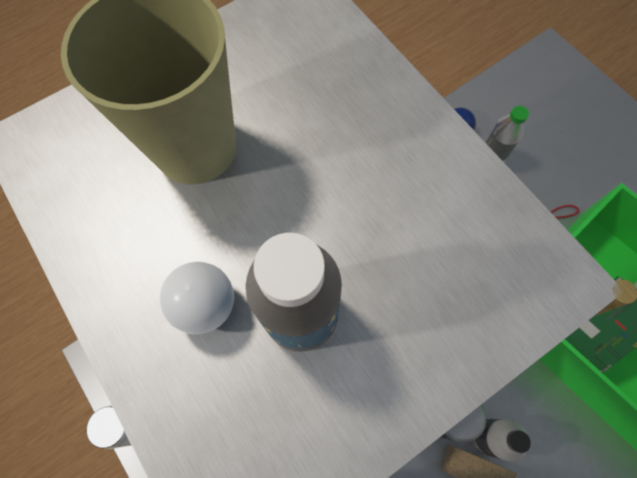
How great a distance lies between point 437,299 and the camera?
0.987 ft

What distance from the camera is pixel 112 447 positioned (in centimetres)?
69.8

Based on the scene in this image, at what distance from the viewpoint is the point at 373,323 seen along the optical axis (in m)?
0.296

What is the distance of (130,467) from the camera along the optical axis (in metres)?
0.799

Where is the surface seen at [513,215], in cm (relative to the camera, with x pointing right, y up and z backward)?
(13.2, 1.6, -32.0)

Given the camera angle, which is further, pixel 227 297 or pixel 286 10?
pixel 286 10

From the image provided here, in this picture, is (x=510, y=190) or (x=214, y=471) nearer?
(x=214, y=471)

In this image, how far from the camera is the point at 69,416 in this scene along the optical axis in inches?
64.34

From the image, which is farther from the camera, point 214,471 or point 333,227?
point 333,227

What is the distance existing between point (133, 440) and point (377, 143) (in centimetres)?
24.7

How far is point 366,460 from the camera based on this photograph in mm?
269

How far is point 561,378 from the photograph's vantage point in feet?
2.730

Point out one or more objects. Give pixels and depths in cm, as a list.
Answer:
- box (472, 466): 75.6 cm

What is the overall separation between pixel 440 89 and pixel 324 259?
203.9 cm

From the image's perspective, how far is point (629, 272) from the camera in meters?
0.900

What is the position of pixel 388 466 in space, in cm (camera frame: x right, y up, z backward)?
(3.9, -12.8, -26.8)

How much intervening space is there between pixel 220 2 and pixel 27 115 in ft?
7.190

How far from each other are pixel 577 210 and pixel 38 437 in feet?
5.802
